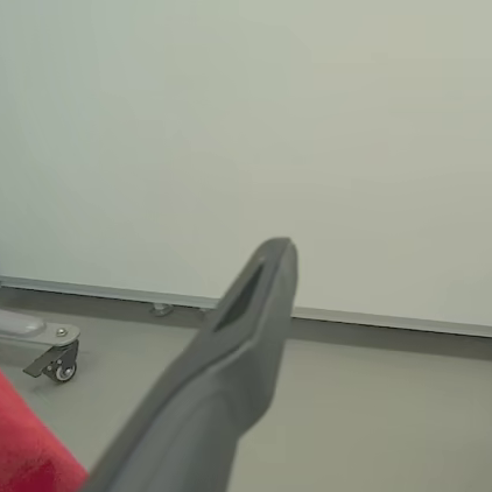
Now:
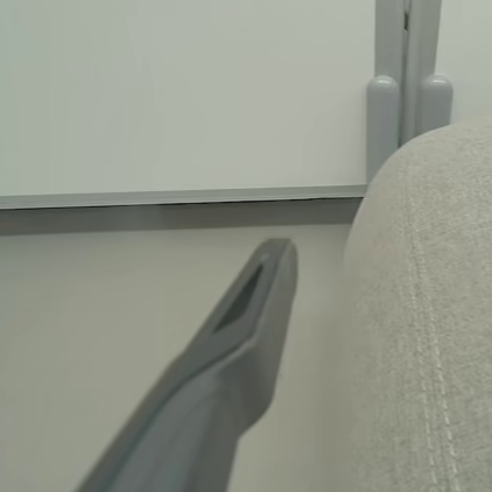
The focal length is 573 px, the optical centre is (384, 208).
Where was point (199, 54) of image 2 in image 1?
[428, 209]
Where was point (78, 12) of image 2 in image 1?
[344, 170]
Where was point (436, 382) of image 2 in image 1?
out of view
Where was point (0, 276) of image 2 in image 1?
hidden
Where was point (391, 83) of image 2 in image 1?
out of view
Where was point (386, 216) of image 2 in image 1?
out of view
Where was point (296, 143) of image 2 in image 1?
out of view
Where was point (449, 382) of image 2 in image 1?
out of view
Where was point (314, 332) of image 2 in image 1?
out of view
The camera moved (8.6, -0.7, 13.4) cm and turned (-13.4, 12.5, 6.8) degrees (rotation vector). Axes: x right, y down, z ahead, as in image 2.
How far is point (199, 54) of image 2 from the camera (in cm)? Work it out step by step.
Match in image 1: (428, 209)
Lens distortion: small
With the camera's turn undone = (428, 209) rotated by (13.4, -12.5, -6.8) degrees = (293, 74)
Disparity in x = 293 - 199 = 94 px
Pixels from centre = 293 - 384 = -91 px
Depth = (focal length * move right - pixels from centre * move ahead) / disparity = (573 * 8.6 - (-91) * 13.4) / 94 = (4927.8 - (-1219.4)) / 94 = 6147.2 / 94 = 65.4 cm
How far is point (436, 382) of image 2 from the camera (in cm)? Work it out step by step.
Match in image 1: out of view, so can't triangulate
Depth: about 23.6 cm
